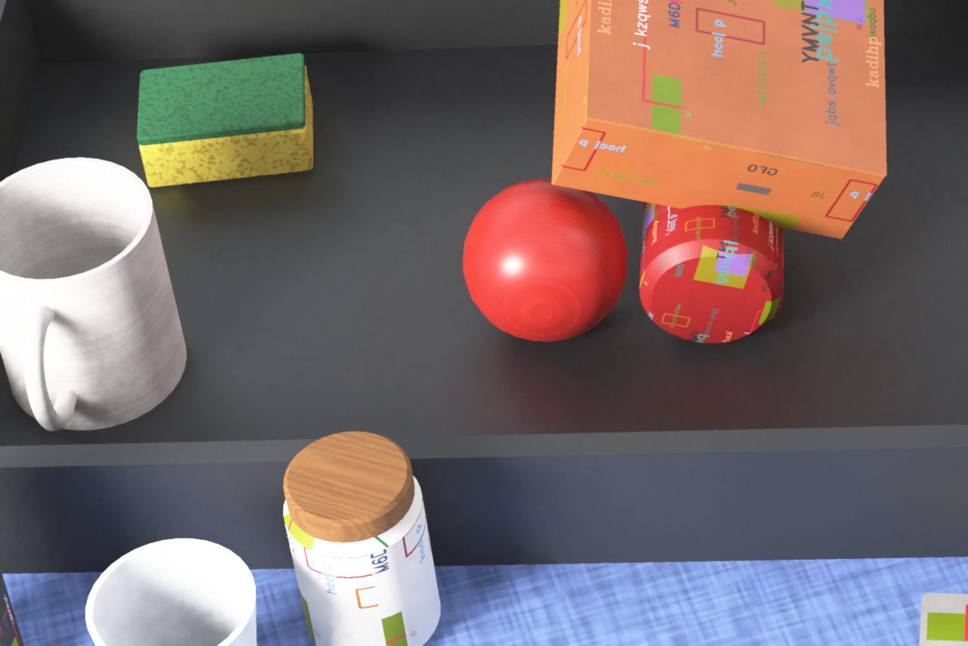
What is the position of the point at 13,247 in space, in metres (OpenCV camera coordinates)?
(-0.239, -0.038, 1.616)

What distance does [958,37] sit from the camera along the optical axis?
175.8cm

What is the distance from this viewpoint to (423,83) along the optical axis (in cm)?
177.6

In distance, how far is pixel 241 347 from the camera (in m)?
1.64

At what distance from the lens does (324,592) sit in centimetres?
144.2

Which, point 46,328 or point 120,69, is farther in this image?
point 120,69

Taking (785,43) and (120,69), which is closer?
(785,43)

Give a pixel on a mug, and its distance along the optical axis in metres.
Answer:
[92,318], 1.555 metres

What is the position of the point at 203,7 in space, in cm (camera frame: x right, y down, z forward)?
(-15.7, -17.7, 178.7)

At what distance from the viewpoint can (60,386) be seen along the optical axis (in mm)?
1586

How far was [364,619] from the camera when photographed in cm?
144.9

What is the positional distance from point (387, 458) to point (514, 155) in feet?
1.09

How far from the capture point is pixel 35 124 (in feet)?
5.85

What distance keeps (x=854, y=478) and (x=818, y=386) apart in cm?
12.4

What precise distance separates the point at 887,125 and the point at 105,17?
0.44 m

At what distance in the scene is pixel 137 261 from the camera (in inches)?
61.19

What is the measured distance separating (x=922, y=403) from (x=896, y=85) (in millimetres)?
242
